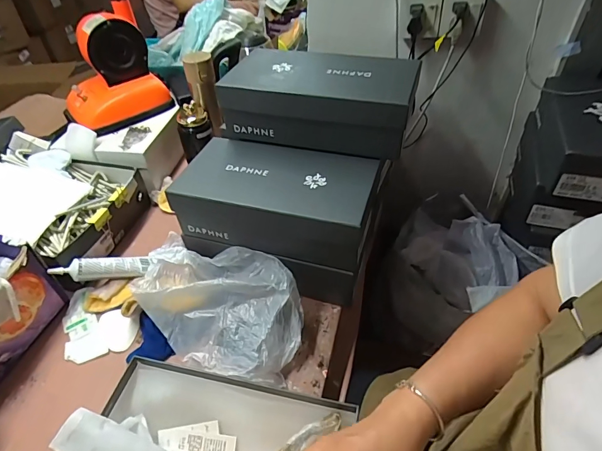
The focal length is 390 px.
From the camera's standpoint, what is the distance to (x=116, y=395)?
0.47 m

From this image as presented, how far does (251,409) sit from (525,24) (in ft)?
3.12

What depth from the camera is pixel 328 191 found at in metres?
0.56

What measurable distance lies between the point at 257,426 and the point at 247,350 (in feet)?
0.32

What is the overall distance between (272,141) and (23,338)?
0.50m

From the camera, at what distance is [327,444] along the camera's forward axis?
0.32 metres

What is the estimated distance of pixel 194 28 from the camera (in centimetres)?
100.4

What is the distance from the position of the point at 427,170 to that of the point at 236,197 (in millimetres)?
670

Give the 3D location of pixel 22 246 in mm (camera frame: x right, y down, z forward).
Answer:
(-412, 31, 569)

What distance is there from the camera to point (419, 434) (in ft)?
1.05

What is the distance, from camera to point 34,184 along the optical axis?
0.78m

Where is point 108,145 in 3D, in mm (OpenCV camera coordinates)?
(-410, -170, 821)

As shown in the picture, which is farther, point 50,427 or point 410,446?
point 50,427

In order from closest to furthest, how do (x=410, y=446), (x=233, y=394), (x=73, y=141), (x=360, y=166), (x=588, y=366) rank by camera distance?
(x=588, y=366)
(x=410, y=446)
(x=233, y=394)
(x=360, y=166)
(x=73, y=141)

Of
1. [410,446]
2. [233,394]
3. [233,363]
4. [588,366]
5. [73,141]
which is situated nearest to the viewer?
[588,366]

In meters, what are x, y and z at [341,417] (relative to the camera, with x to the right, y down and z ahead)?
(0.048, 0.226, 0.457)

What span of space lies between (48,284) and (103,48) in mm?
500

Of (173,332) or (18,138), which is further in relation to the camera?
(18,138)

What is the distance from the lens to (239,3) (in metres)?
1.64

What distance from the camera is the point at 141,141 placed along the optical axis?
0.82 metres

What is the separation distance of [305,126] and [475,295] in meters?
0.45

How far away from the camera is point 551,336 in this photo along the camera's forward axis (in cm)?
27.4

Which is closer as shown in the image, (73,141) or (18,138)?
(73,141)
